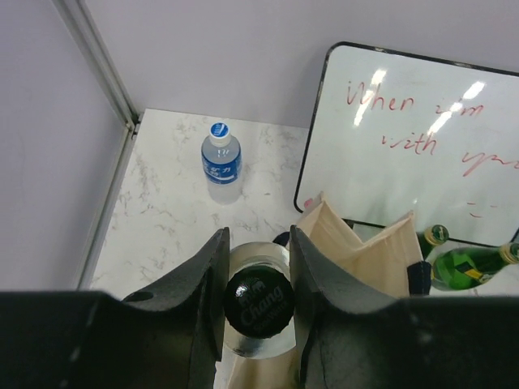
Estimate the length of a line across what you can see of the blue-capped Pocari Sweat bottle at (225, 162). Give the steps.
Real size ≈ 6.1 cm
Edge pixels: (202, 165), (241, 161)
Apparent size = sqrt((241 - 202)^2 + (165 - 161)^2) = 39 px
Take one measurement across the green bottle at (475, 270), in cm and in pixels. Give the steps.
Real size ≈ 6.0 cm
Edge pixels: (473, 248), (477, 285)
Apparent size = sqrt((477 - 473)^2 + (285 - 248)^2) = 37 px
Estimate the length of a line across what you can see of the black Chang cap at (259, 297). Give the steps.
Real size ≈ 2.3 cm
Edge pixels: (259, 265), (259, 338)
Apparent size = 338 - 265 = 73 px
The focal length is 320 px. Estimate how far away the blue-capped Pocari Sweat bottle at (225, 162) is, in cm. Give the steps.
Depth = focal length * real size / apparent size = 320 * 6.1 / 39 = 50.1 cm
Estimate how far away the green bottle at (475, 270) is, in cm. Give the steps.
Depth = focal length * real size / apparent size = 320 * 6.0 / 37 = 51.9 cm
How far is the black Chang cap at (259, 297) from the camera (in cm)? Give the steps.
Depth = focal length * real size / apparent size = 320 * 2.3 / 73 = 10.1 cm
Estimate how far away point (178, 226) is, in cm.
60.1
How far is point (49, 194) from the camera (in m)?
0.495
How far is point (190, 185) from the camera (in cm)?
63.7
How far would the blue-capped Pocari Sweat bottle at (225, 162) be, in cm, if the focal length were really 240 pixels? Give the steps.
Depth = focal length * real size / apparent size = 240 * 6.1 / 39 = 37.5 cm
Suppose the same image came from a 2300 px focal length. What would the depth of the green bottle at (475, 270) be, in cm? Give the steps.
Depth = focal length * real size / apparent size = 2300 * 6.0 / 37 = 373.0 cm
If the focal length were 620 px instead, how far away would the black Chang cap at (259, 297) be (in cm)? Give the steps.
Depth = focal length * real size / apparent size = 620 * 2.3 / 73 = 19.5 cm
